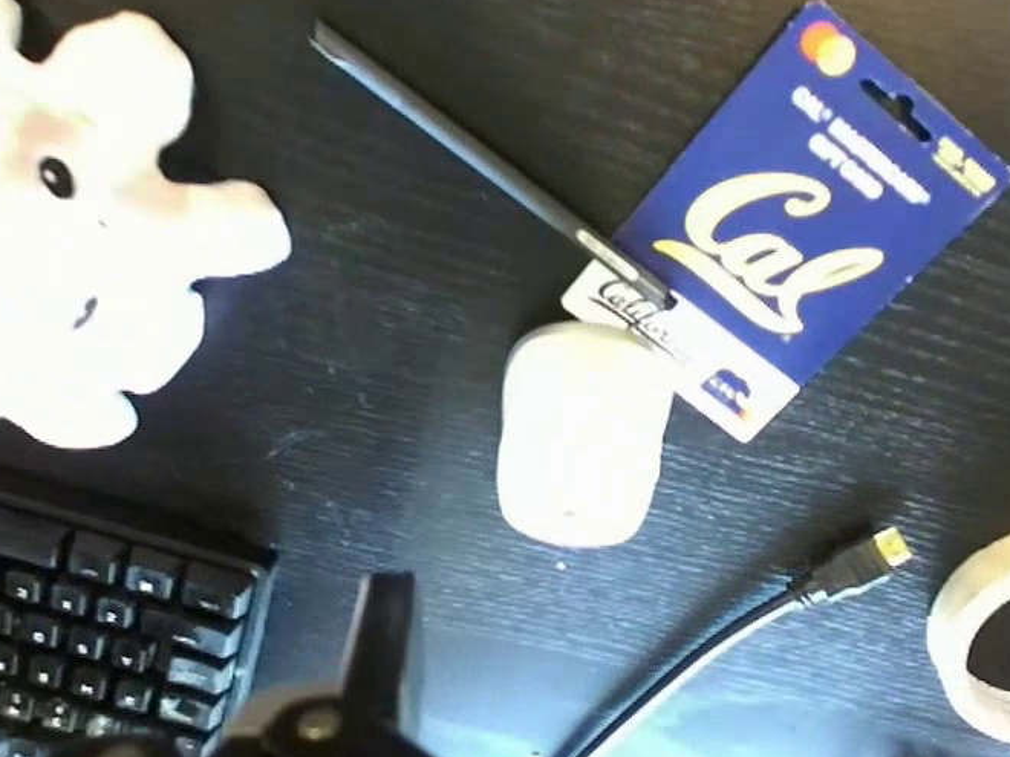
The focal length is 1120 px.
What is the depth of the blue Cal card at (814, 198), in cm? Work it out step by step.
Real span: about 12.1 cm
Edge pixels: (674, 357), (915, 85)
Span in the image = sqrt((915 - 674)^2 + (357 - 85)^2) = 363 px
Depth = focal length * real span / span in the image = 1120 * 12.1 / 363 = 37.3 cm
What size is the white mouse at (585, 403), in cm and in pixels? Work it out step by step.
Real span: about 8.9 cm
Edge pixels: (561, 546), (599, 326)
Span in the image = sqrt((599 - 561)^2 + (546 - 326)^2) = 223 px
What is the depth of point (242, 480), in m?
0.465
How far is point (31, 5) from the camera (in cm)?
38.3
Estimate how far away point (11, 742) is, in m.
0.488
